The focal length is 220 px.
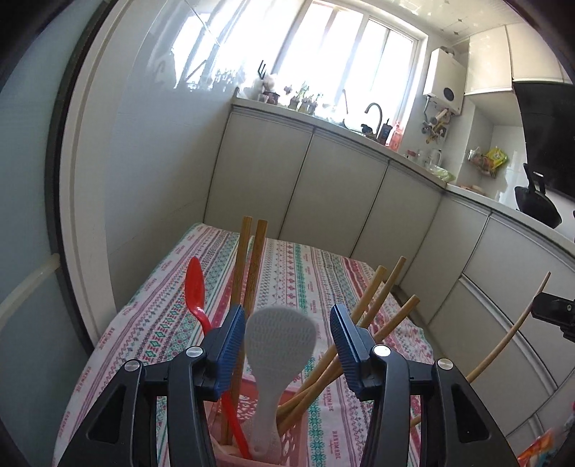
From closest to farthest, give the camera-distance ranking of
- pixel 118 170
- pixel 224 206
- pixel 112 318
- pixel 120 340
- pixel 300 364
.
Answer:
pixel 300 364, pixel 120 340, pixel 112 318, pixel 118 170, pixel 224 206

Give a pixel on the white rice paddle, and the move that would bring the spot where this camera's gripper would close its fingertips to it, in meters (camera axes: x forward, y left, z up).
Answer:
[276,345], offset (-0.023, 0.006, -0.014)

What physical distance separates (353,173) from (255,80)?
820mm

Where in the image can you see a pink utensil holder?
[248,402]

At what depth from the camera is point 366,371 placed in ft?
0.234

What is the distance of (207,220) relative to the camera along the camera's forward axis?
1.088 metres

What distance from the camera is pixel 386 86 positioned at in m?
1.289

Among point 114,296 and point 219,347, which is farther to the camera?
point 114,296

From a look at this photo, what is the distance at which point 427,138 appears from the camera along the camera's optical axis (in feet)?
4.372

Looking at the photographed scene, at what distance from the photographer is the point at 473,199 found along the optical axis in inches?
29.92

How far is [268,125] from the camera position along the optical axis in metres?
0.890

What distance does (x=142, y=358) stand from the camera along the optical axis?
20.9 cm

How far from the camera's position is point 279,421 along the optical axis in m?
0.140

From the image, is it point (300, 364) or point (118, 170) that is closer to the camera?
point (300, 364)

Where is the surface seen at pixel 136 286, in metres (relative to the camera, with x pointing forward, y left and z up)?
(0.520, 0.438, -0.099)

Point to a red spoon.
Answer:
[196, 291]

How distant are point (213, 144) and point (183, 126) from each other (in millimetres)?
336

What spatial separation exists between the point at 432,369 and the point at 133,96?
0.526 meters

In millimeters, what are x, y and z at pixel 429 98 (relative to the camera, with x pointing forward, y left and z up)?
(1152, -1107, 1200)

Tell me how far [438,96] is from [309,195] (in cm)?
138.2
